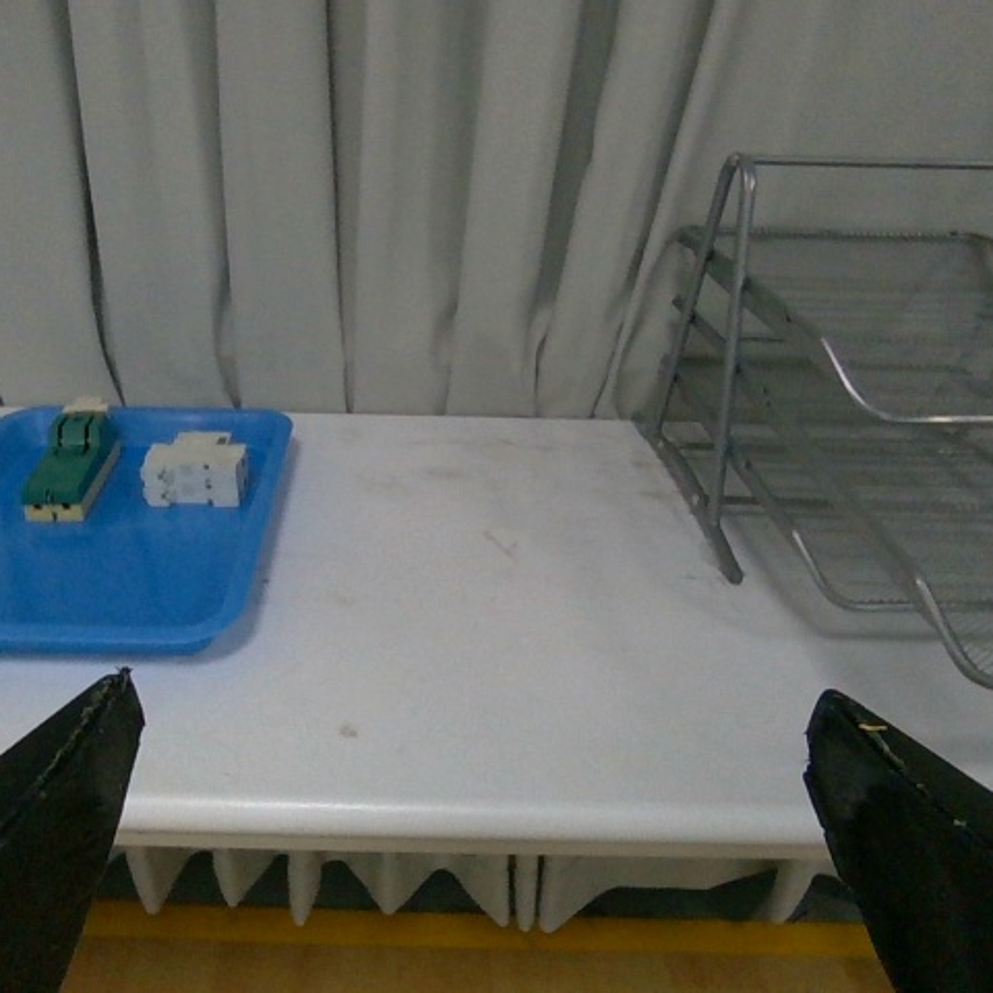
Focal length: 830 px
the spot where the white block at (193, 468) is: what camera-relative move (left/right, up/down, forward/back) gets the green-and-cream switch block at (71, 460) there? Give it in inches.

Right 4.0 inches, down 0.3 inches and back 1.0 inches.

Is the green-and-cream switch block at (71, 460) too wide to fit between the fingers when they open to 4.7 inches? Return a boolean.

False

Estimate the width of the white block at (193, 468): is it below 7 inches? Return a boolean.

True

